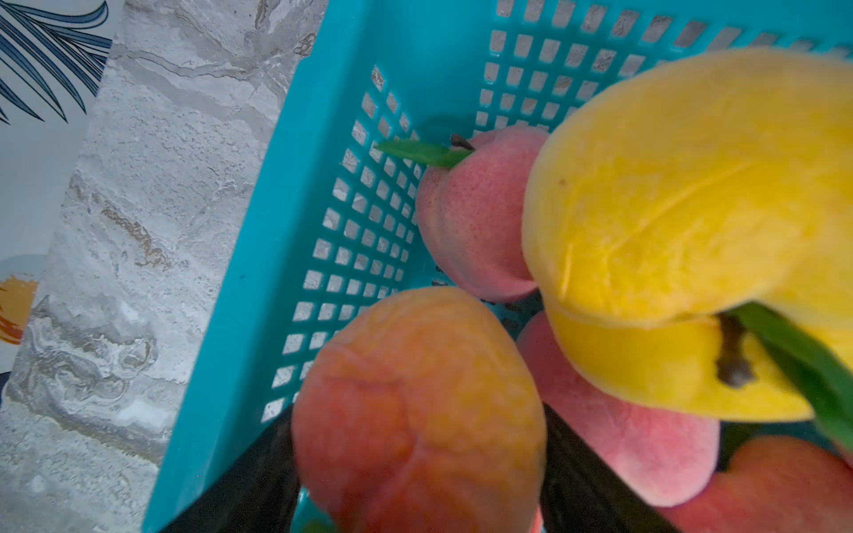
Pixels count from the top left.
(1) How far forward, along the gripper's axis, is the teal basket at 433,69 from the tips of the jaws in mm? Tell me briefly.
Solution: About 91 mm along the axis.
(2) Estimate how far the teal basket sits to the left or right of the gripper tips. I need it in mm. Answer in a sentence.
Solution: I'd say 6 mm right.
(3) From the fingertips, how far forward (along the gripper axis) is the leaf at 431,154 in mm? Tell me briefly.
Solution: Approximately 67 mm.
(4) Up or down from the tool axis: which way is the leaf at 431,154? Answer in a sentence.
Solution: Move the gripper up.
